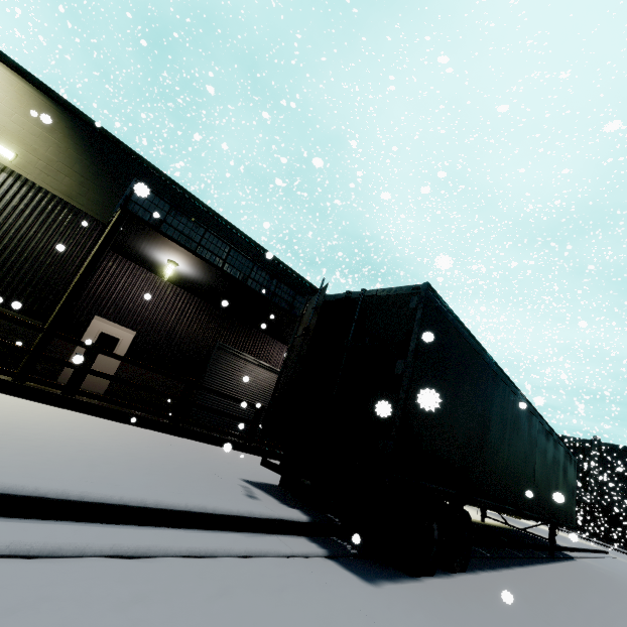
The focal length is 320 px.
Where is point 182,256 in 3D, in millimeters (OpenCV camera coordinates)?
(-4261, -1855, 10535)

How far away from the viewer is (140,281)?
12.7 meters

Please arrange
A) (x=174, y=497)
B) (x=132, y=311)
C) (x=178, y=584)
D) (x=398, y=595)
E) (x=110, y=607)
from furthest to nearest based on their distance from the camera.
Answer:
1. (x=132, y=311)
2. (x=398, y=595)
3. (x=174, y=497)
4. (x=178, y=584)
5. (x=110, y=607)

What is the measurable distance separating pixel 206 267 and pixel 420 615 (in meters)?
10.0

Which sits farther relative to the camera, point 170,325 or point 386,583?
point 170,325

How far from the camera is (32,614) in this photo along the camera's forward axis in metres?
1.70

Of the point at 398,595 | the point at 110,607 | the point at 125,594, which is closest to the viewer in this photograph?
the point at 110,607

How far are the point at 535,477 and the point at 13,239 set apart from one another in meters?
15.9

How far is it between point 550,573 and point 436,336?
794 cm

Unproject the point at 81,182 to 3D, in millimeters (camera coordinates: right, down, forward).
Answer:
(-7143, -4009, 9939)

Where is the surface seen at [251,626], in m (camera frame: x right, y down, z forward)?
(-0.42, 2.12, 2.17)

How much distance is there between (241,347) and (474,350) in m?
11.6

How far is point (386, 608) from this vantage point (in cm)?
309

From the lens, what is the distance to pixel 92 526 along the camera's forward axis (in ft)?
8.69

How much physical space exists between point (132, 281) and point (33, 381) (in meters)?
5.85

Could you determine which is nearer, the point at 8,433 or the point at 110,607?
the point at 110,607

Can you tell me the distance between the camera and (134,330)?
1246 cm

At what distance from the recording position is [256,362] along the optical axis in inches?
653

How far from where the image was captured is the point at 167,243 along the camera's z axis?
9.95 metres

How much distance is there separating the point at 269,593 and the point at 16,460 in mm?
2614

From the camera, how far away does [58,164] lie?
9590 millimetres

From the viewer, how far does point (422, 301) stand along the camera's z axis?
4.76 metres

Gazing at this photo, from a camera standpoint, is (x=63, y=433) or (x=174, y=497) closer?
(x=174, y=497)
